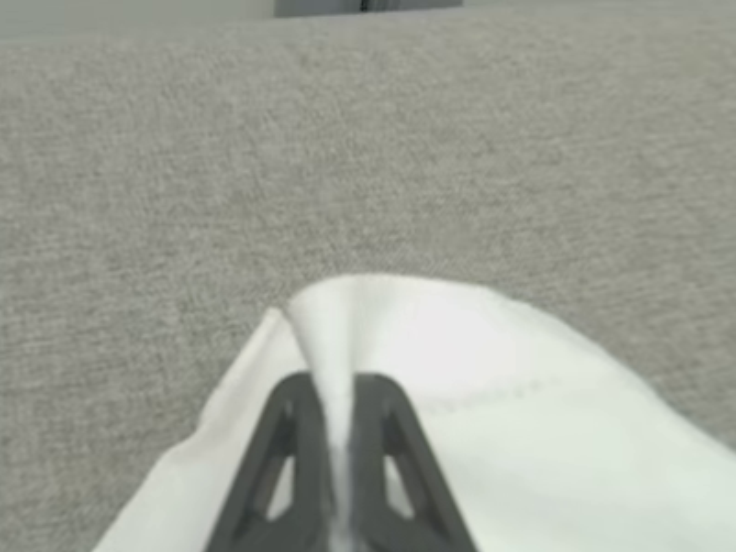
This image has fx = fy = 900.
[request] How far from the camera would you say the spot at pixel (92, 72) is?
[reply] Approximately 18cm
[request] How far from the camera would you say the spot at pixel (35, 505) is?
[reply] Approximately 11cm
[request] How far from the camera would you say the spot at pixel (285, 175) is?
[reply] Approximately 16cm
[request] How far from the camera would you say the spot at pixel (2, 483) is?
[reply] Approximately 11cm
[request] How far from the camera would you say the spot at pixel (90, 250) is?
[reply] Approximately 14cm
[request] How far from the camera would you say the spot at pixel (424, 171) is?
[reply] Approximately 17cm
